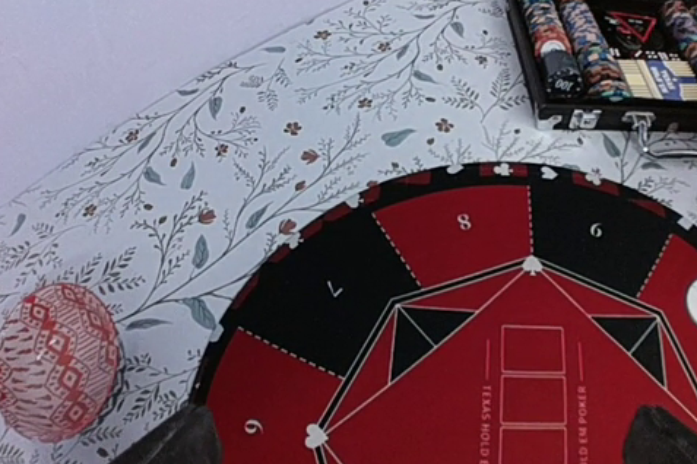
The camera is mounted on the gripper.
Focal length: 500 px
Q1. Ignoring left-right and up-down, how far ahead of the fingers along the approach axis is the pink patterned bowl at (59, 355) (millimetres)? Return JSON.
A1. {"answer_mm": 153}

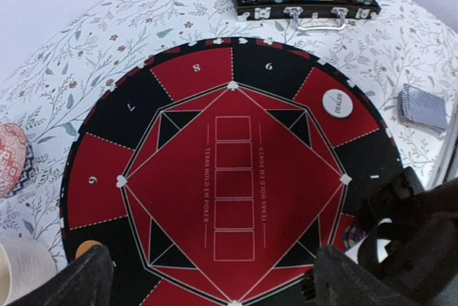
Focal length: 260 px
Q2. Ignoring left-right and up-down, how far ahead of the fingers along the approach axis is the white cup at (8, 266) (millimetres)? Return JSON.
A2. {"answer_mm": 49}

